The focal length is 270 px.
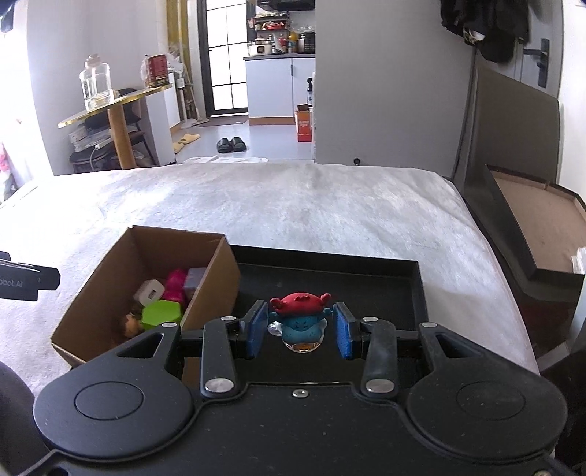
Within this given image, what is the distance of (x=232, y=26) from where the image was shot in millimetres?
2276

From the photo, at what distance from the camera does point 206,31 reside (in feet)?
7.544

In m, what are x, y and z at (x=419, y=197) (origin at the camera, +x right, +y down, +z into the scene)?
(0.255, -0.094, 0.538)

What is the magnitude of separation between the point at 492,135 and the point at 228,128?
2.495m

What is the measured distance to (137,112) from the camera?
1.325 meters

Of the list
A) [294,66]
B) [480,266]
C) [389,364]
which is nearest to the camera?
[389,364]

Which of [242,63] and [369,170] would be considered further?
[242,63]

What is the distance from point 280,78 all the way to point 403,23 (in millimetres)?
1508

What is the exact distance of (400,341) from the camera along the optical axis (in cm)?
8.4

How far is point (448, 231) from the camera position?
451mm

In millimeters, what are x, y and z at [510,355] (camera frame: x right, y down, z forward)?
(266, 144, 246)

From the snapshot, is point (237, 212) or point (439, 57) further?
point (439, 57)

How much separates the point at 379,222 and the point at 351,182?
0.162 meters

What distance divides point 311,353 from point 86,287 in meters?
0.268

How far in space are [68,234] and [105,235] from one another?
14.6 cm

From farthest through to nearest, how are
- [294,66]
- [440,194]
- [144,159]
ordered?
[294,66]
[144,159]
[440,194]

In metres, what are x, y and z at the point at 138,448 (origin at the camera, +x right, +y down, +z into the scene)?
(-0.030, 0.038, 0.032)

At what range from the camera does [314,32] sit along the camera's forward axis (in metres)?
2.133

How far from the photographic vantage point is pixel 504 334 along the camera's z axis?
273 mm

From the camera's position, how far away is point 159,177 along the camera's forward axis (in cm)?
68.8

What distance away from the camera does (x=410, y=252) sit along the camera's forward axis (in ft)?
1.370

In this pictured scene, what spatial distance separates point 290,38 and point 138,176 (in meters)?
2.423

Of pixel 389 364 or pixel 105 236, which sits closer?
pixel 389 364
